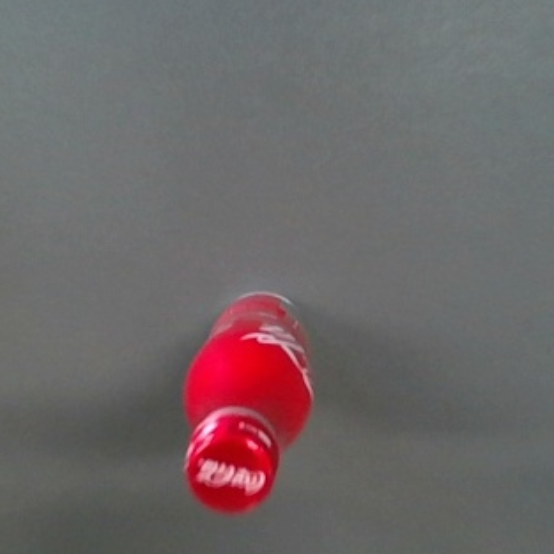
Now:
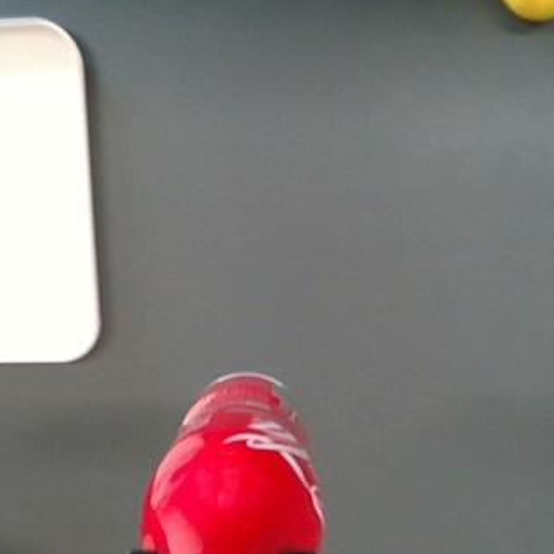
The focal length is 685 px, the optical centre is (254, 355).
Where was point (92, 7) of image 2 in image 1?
out of view
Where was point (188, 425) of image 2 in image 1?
moved
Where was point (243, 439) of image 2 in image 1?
moved
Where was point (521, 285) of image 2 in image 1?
[546, 98]
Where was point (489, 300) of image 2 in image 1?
[495, 124]
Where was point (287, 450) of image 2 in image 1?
moved
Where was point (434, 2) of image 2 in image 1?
out of view
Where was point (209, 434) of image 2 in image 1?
moved
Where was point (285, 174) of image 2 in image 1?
out of view
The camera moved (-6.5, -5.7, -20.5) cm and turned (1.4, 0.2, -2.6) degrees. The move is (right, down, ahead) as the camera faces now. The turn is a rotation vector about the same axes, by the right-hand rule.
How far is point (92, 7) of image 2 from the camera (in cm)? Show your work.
Same point in image 1: out of view, so can't triangulate
Depth by eye ≈ 51.5 cm
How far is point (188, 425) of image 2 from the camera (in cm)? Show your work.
Same point in image 1: it moved, so can't triangulate
Depth by eye ≈ 19.8 cm
